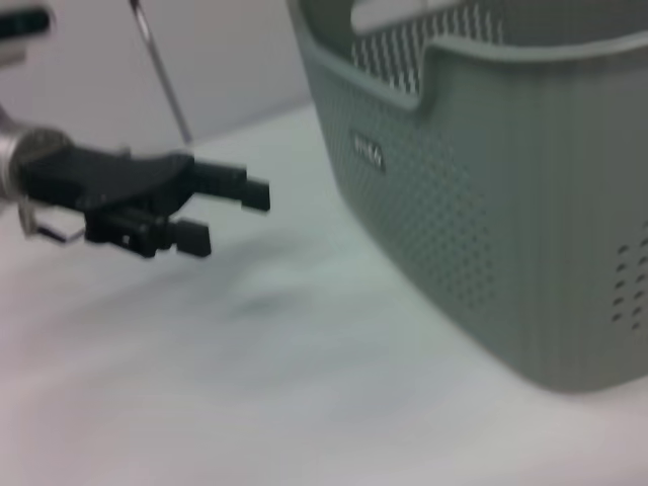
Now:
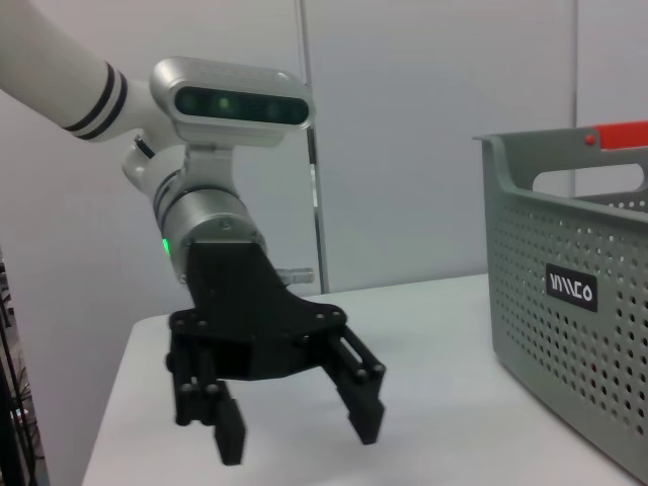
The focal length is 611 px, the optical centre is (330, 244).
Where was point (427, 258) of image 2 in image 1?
[287, 84]
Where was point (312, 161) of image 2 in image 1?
out of view
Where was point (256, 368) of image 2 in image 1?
moved
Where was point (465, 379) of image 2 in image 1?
[313, 223]
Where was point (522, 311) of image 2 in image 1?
[345, 162]
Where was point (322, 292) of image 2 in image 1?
[188, 140]
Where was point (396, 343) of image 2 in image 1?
hidden
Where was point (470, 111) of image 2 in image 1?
out of view
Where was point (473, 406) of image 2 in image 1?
[316, 253]
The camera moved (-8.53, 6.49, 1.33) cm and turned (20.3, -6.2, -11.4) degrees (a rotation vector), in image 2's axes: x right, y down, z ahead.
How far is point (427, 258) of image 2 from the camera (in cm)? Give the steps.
Match in image 1: (287, 84)
Lens distortion: small
Without the rotation = (287, 84) rotated by (-20.3, 6.2, 11.4) degrees = (364, 304)
Parallax in x = 364 - 427 = -63 px
Pixels from centre = 364 - 330 = 34 px
Depth = (focal length * move right - pixels from centre * move ahead) / parallax = (611 * (-8.53) - 34 * 1.33) / (-63) = (-5211.83 - 45.22) / (-63) = -5257.05 / (-63) = 83.4 cm
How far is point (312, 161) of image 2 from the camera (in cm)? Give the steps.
Match in image 1: out of view, so can't triangulate
Depth by eye: about 77.4 cm
